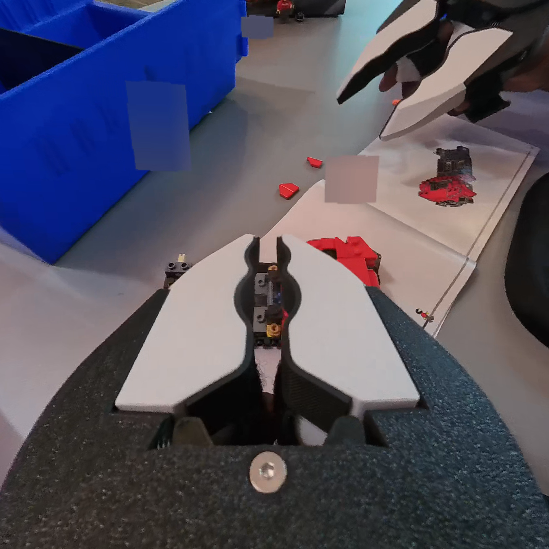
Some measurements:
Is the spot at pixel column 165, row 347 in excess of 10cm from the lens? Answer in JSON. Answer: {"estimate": false}
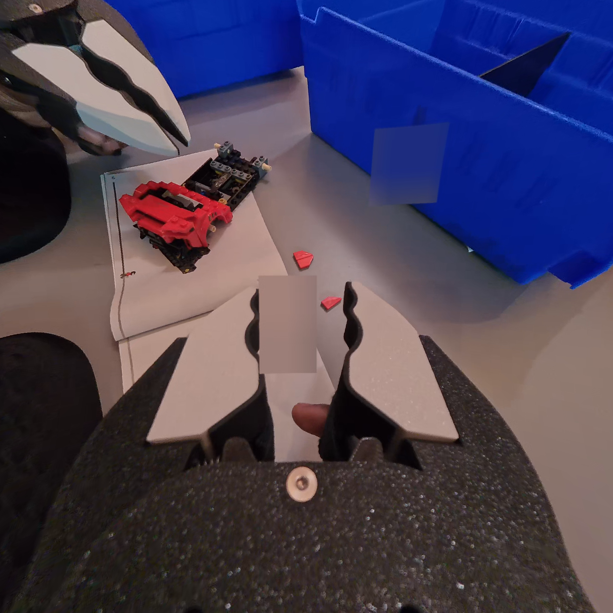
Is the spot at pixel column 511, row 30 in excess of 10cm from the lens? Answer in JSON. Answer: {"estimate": true}
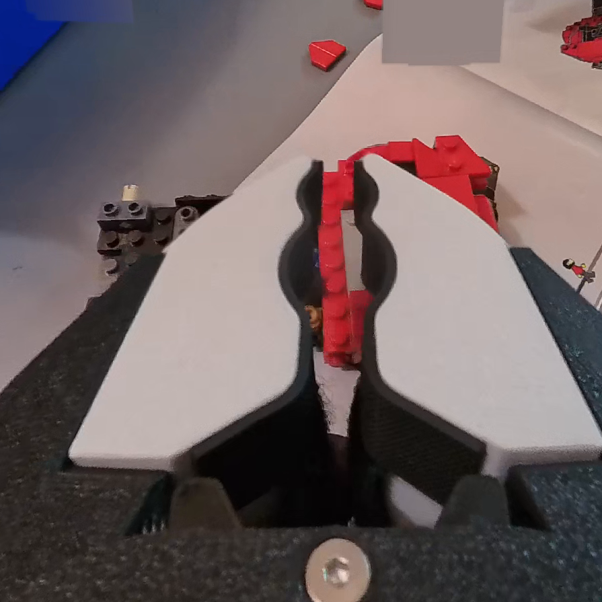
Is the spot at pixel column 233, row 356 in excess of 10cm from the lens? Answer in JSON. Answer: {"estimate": false}
